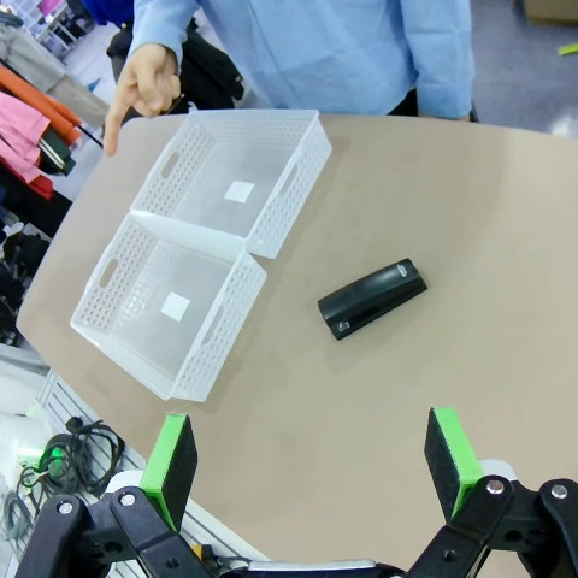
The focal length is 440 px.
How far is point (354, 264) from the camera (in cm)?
52.9
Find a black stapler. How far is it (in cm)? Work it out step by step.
Pixel: (372, 298)
Opposite edges: (325, 322), (417, 270)
Apparent size = sqrt((417 - 325)^2 + (322 - 270)^2) = 106 px
Physical size: about 11.3 cm
Depth = focal length * physical size / apparent size = 440 * 11.3 / 106 = 46.9 cm
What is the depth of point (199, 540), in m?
0.635
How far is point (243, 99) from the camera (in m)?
2.361
